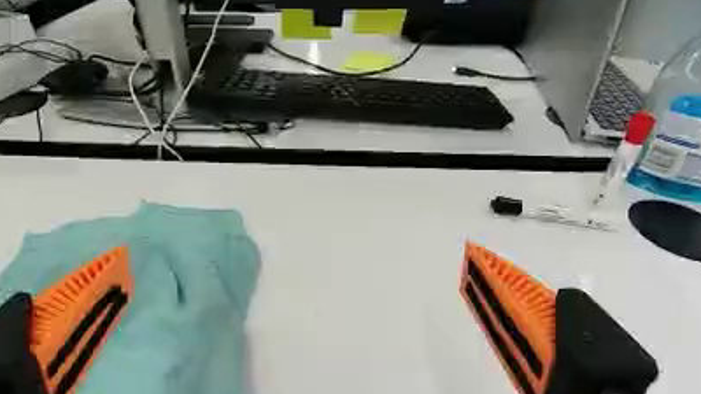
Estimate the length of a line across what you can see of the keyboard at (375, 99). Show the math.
Physical size ≈ 43.3 cm
Edges: (192, 91), (502, 105)
Apparent size = √((502 - 192)² + (105 - 91)²) = 310 px
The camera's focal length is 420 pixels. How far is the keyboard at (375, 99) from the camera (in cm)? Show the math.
Distance = focal length × physical size / apparent size = 420 × 43.3 / 310 = 58.7 cm
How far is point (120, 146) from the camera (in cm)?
53.8
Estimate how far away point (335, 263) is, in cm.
38.2
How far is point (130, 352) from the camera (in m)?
0.28
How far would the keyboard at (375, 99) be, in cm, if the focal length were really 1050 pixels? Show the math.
Distance = focal length × physical size / apparent size = 1050 × 43.3 / 310 = 146.7 cm
